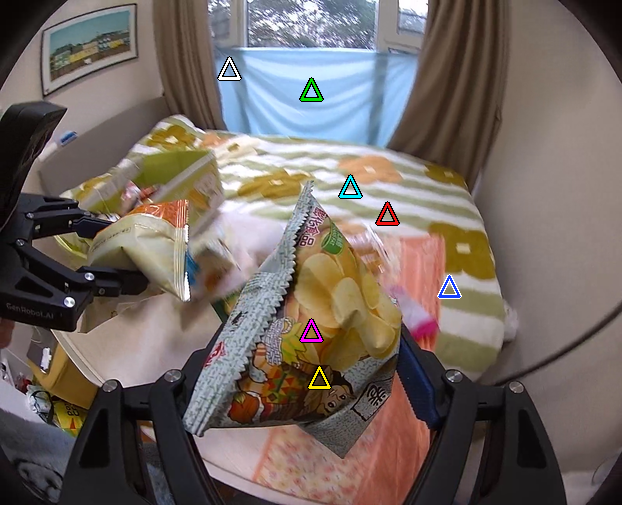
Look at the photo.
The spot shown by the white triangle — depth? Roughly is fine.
Roughly 1146mm.
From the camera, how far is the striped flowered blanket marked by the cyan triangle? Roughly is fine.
The camera is 873mm from the striped flowered blanket marked by the cyan triangle.
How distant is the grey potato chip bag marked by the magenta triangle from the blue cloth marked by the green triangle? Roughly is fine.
About 1579mm, straight-line.
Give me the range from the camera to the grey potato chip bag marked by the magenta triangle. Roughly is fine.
It's roughly 78mm from the lens.
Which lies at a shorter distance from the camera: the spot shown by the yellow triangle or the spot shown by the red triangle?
The spot shown by the yellow triangle, by the look of it.
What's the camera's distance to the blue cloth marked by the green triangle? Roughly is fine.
Close to 1194mm.
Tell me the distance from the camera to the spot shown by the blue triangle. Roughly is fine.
About 541mm.
